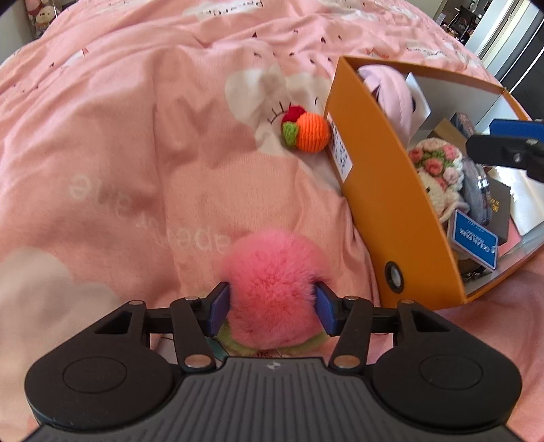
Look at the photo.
[request] Could you check which is nearer to the camera, the point at (274, 157) or the point at (295, 319)? Tell me briefly.
[reply] Looks like the point at (295, 319).
[request] Could you check which is nearer to the camera, the crocheted orange ball @ (307, 131) or the fluffy pink pom-pom @ (272, 285)? Tell me briefly.
[reply] Looks like the fluffy pink pom-pom.
[request] Could you check which is nearer to the camera, the point at (478, 249) or the point at (80, 319)? Tell me briefly.
[reply] Looks like the point at (80, 319).
